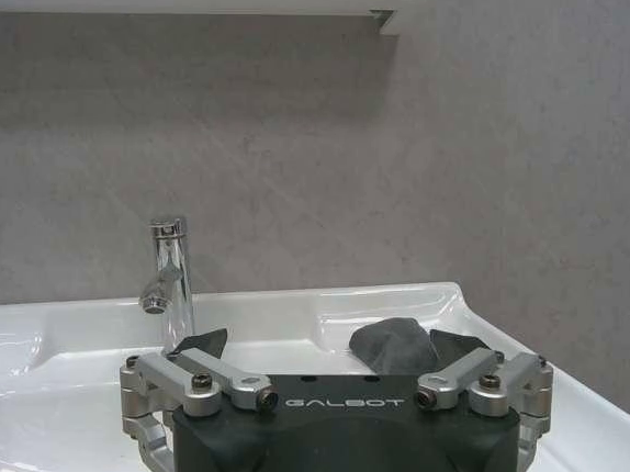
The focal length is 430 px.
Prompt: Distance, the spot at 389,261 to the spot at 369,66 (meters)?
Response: 0.272 m

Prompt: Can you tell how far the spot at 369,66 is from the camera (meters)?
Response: 0.580 m

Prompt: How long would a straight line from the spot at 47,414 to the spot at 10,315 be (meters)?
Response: 0.168 m

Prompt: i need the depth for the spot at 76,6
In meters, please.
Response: 0.458 m

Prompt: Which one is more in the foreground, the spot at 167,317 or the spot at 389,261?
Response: the spot at 167,317

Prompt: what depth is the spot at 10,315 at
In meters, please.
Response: 0.547 m

